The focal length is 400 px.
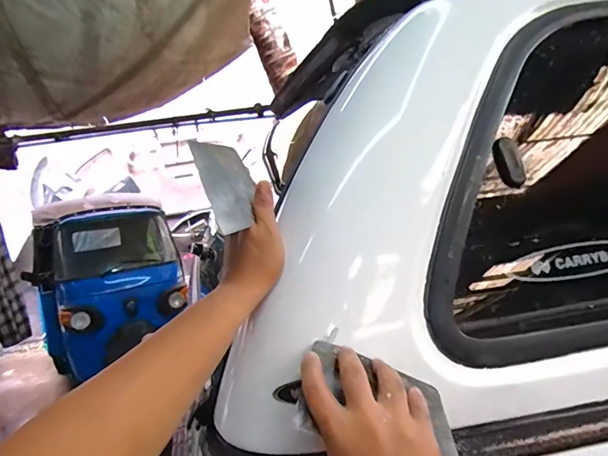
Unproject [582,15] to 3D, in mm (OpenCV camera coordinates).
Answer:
(375, -290, 607)

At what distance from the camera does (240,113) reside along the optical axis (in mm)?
2639

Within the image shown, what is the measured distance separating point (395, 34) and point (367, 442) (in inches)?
20.77

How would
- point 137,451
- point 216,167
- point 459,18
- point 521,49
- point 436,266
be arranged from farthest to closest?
1. point 459,18
2. point 521,49
3. point 436,266
4. point 216,167
5. point 137,451

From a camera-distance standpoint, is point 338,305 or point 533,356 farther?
point 338,305

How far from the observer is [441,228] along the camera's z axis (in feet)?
1.544

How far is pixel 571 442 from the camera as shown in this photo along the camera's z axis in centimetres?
45.3

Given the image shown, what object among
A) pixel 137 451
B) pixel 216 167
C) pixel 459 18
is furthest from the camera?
pixel 459 18

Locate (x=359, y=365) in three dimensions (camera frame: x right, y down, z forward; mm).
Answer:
(46, 118, 359)

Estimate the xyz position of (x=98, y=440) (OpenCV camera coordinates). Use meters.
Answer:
(-0.147, 0.153, 0.273)

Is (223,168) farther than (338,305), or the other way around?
(338,305)

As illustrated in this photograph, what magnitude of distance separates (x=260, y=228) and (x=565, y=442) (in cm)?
37.7

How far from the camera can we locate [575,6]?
1.942 ft

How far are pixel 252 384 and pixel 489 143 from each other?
0.457 m

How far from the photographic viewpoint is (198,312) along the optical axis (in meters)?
0.381

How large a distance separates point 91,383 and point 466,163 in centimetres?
45.1

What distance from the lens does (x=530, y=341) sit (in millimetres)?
459

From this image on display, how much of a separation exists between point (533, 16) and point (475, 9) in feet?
0.285

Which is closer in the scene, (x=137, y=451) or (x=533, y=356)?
(x=137, y=451)

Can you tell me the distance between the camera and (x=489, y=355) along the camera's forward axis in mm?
442

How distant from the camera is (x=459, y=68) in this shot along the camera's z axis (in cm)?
67.6

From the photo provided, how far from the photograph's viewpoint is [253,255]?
422mm
